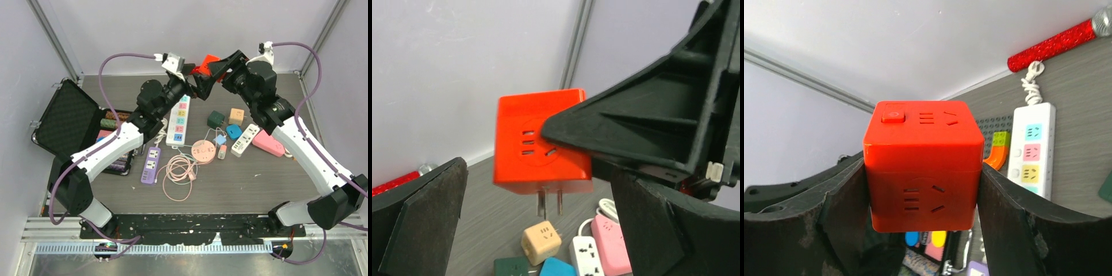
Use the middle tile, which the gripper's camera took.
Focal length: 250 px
- How much does the wrist need to advance for the fingertips to be even with the red cube plug at column 540, row 144?
- The red cube plug at column 540, row 144 is 1.0 cm ahead.
